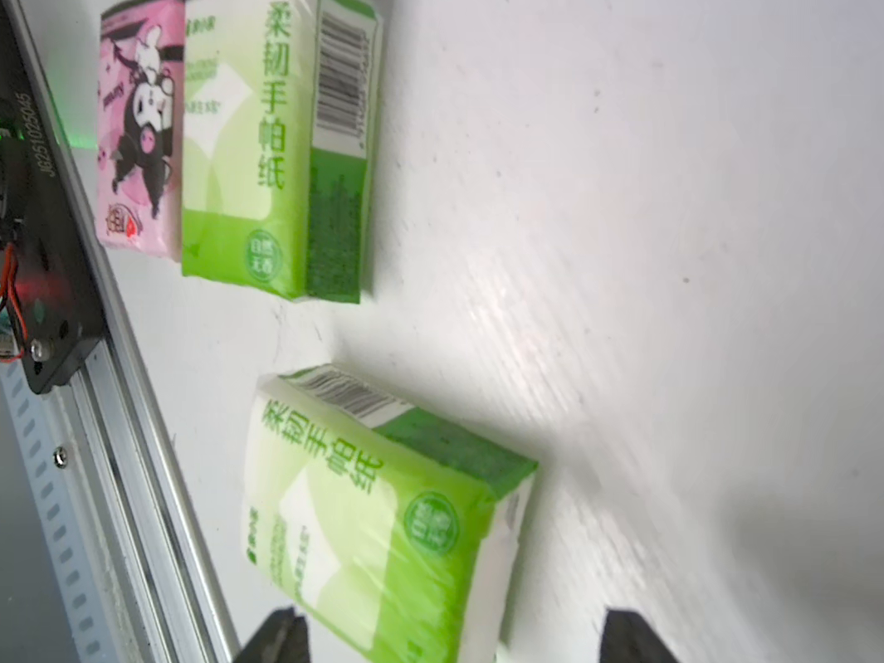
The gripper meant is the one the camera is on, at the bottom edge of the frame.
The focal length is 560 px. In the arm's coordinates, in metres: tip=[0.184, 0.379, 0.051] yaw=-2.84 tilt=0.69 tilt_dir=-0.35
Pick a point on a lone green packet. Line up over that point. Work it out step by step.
Lone green packet: pixel (383, 528)
Spot straight below the gripper: (549, 539)
Offset right in the image ≈ -0.027 m
Offset up in the image ≈ 0.006 m
Image right, in the arm's axes = (cos(yaw), sin(yaw)) = (cos(-2.84), sin(-2.84)) = (-0.955, -0.297)
Image up, in the arm's axes = (-sin(yaw), cos(yaw)) = (0.297, -0.955)
Move = offset right * image right + offset up * image up = -0.027 * (-0.955, -0.297) + 0.006 * (0.297, -0.955) = (0.028, 0.002) m
Goal = tip + move = (0.184, 0.379) + (0.028, 0.002) = (0.212, 0.381) m
Length of the move = sqrt(0.028^2 + 0.002^2) = 0.028 m
Lined up before the move (within 0.02 m)? 0.028 >= 0.02, so no
